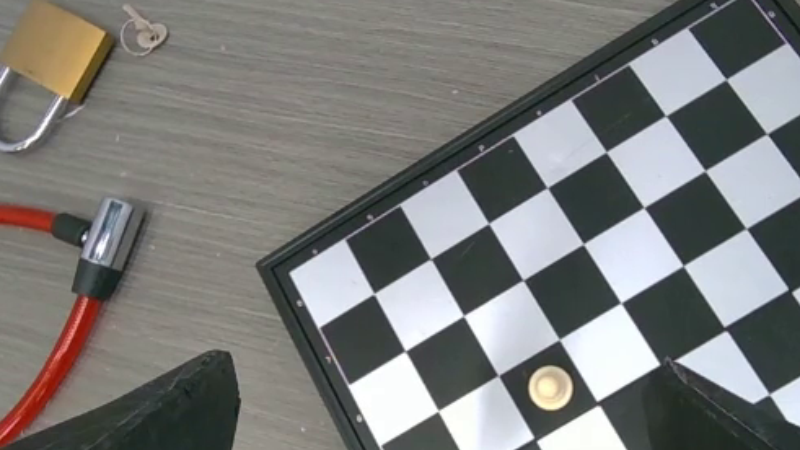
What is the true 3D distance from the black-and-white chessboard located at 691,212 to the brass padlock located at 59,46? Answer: Approx. 0.400 meters
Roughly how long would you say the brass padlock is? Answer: Approx. 0.102 meters
